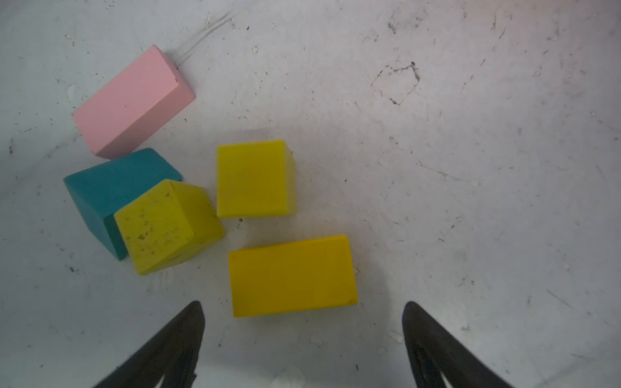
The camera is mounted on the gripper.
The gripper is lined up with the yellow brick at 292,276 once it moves 0 centimeters left and 1 centimeter up.
